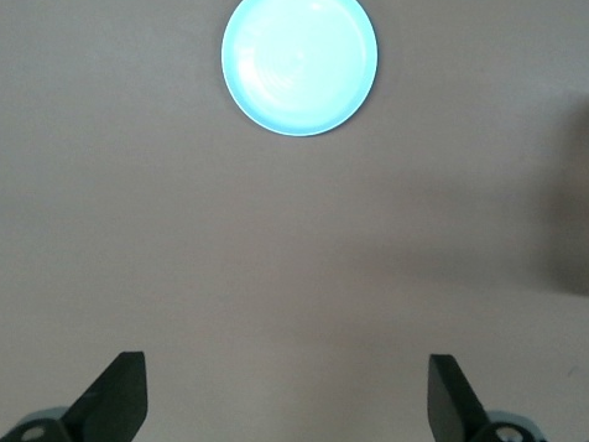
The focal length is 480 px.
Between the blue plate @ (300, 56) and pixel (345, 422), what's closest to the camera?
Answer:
The blue plate @ (300, 56), by the look of it.
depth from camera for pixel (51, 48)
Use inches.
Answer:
Looks like 23.6 in.
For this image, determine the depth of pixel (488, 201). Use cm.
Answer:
Approximately 60.0 cm.
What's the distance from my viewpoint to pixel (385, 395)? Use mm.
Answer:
About 667 mm.
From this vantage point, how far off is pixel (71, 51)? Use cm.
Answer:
I'd say 59.9 cm.
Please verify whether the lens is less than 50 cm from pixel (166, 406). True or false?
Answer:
false
